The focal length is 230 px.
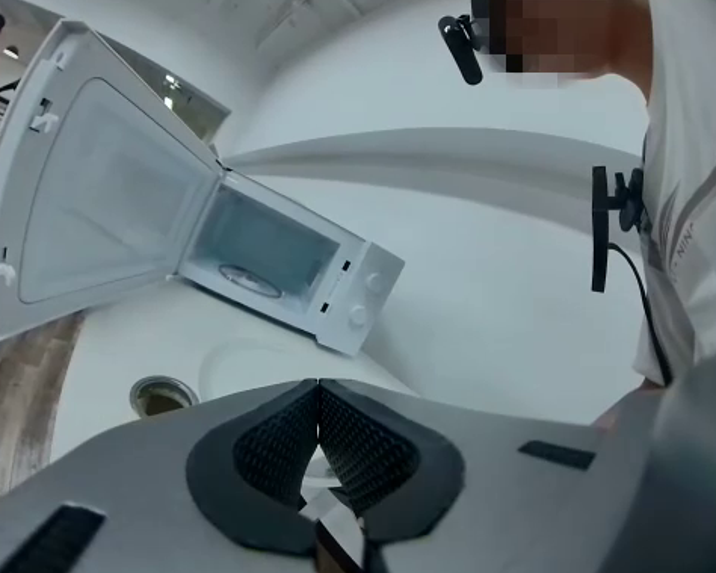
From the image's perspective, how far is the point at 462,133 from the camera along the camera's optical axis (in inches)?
24.11

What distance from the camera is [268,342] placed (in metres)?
0.396

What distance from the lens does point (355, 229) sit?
0.959 meters

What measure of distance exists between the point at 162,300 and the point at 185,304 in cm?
4.2

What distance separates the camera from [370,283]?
491 millimetres

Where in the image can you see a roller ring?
(248, 278)

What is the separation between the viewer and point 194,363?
0.231 meters

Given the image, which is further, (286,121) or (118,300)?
(286,121)

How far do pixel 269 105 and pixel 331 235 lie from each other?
2322mm

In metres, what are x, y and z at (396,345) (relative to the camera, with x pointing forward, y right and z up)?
(0.739, 0.126, -0.191)

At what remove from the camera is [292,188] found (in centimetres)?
135.7

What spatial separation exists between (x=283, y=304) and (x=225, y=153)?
287.9 cm

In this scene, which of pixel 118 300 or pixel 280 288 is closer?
pixel 118 300

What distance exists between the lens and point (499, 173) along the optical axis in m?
0.662

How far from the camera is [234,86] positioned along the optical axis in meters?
2.069

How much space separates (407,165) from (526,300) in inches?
26.26

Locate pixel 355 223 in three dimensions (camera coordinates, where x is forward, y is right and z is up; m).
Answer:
(0.965, -0.006, 0.274)

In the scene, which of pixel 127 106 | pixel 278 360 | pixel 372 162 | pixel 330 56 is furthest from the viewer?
pixel 330 56
